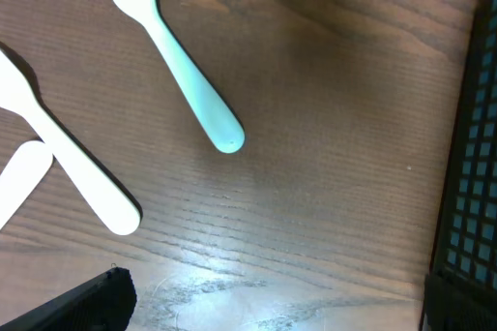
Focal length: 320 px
Question: Would pulling the pale blue handle at <219, 121> toward the white handle at <29, 164> mean dragging it to the right in the image?
Answer: no

Question: If the wrist camera rolled 180 degrees about its lens axis, on which side of the pale blue handle at <219, 121> would the white handle at <29, 164> appear, right or left?
Answer: right

